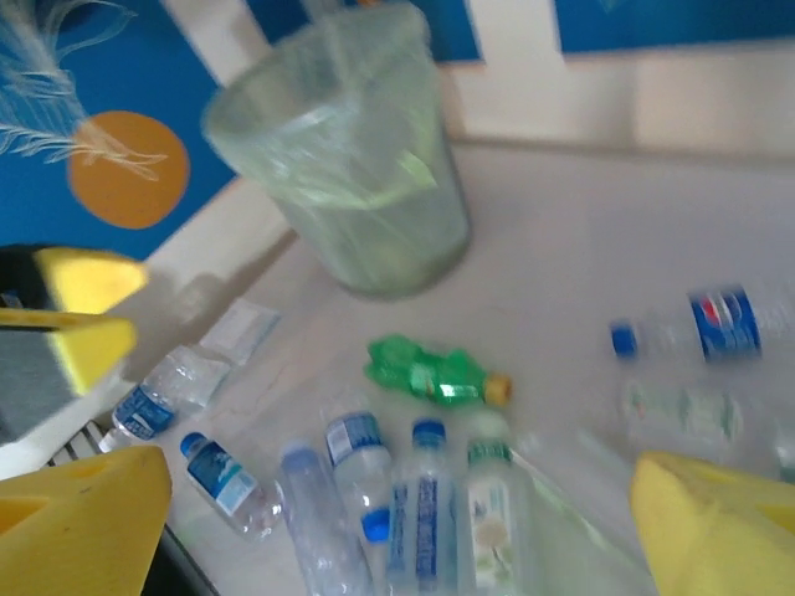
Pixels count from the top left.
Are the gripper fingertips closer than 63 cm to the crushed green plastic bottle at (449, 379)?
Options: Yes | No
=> Yes
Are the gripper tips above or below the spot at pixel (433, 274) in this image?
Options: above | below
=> below
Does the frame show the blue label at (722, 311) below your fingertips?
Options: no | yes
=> no
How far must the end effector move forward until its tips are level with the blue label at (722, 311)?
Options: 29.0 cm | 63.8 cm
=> 29.0 cm
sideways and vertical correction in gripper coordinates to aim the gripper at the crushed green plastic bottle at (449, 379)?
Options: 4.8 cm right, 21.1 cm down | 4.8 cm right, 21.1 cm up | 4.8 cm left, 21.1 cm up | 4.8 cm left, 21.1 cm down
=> 4.8 cm right, 21.1 cm down
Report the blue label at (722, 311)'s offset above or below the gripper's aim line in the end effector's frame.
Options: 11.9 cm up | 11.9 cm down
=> 11.9 cm down
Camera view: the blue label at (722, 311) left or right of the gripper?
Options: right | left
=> right
